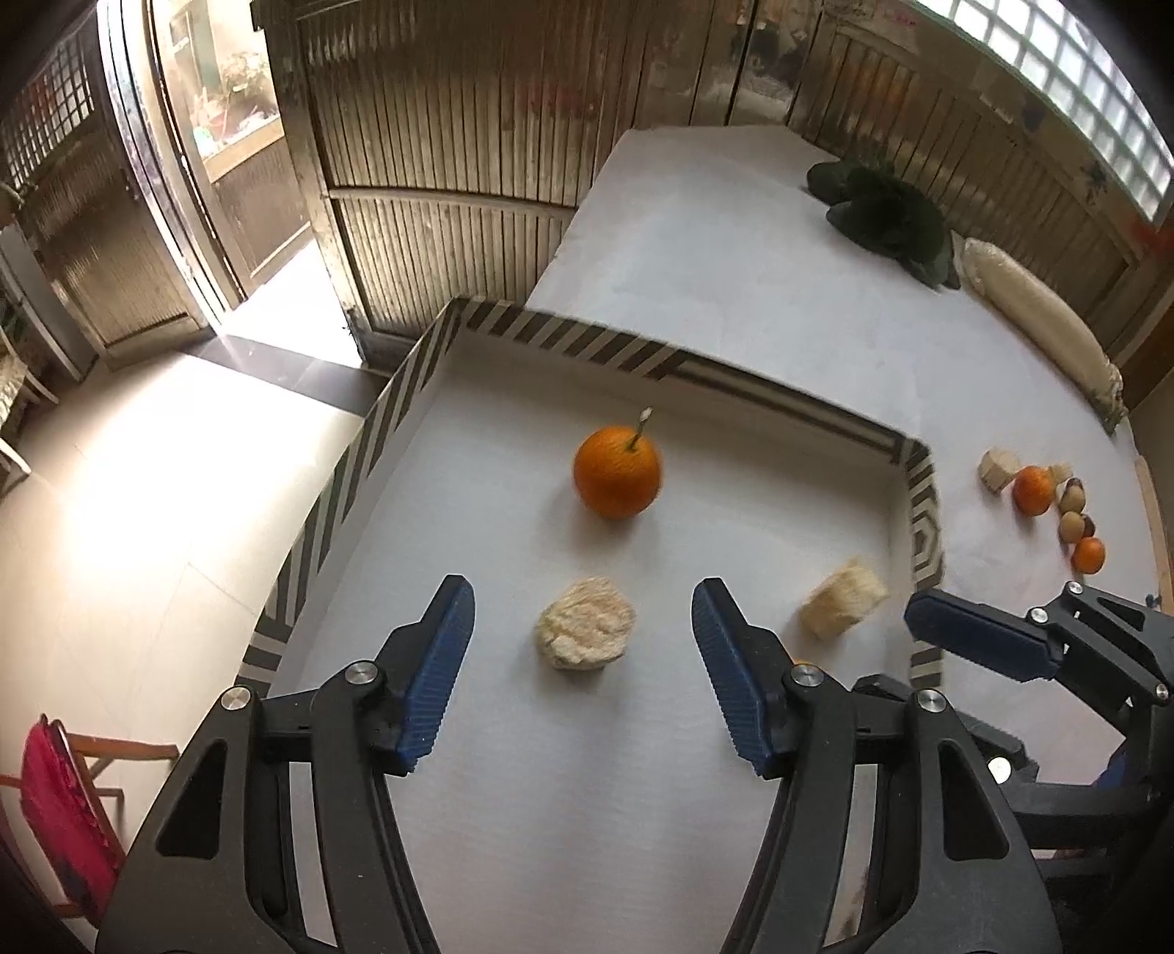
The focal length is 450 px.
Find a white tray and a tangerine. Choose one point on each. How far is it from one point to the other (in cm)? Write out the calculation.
White tray: at (585, 813), depth ≈ 11.9 cm
Tangerine: at (617, 461), depth ≈ 14.9 cm
Difference across the image ≈ 11.6 cm
Depth difference = 14.9 - 11.9 = 3.0 cm
Distance = √(difference across the image² + depth difference²) = √(11.6² + 3.0²) = 12.0 cm
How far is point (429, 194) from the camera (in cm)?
67.5
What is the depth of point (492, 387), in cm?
19.1
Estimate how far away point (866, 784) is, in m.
0.122
